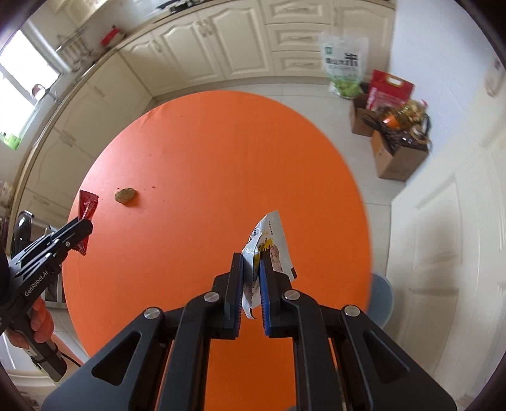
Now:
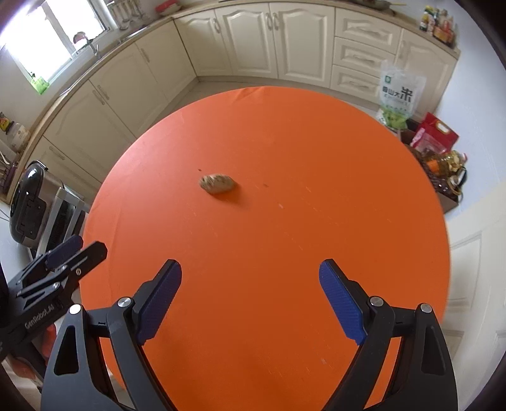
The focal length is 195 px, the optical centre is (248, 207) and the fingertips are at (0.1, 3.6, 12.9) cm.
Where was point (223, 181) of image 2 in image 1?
[126, 193]
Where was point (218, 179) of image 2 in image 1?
[123, 192]
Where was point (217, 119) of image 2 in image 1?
[129, 144]
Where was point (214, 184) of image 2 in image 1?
[120, 196]
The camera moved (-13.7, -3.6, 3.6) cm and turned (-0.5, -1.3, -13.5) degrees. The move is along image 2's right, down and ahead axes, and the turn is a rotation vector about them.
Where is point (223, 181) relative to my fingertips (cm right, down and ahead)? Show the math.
Match in image 1: (126, 193)
Lens distortion: too large to triangulate
Depth by eye ≈ 21.6 cm
Right of the camera = (x - centre x) × depth / focal length = (223 - 248) × 21.6 / 195 = -2.8 cm
Down from the camera = (y - centre y) × depth / focal length = (181 - 207) × 21.6 / 195 = -2.9 cm
From the fingertips = (right, down, depth) - fingertips = (-2.8, -2.9, 21.6) - (0.1, 3.6, 12.9) = (-2.9, -6.5, 8.7) cm
Between the fingers? no
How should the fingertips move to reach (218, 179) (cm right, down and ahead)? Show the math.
Match in image 1: (123, 192)
Lens distortion: too large to triangulate
Depth by eye ≈ 21.5 cm
Right of the camera = (x - centre x) × depth / focal length = (218 - 248) × 21.5 / 195 = -3.3 cm
Down from the camera = (y - centre y) × depth / focal length = (179 - 207) × 21.5 / 195 = -3.1 cm
From the fingertips = (right, down, depth) - fingertips = (-3.3, -3.1, 21.5) - (0.1, 3.6, 12.9) = (-3.4, -6.7, 8.6) cm
Between the fingers? no
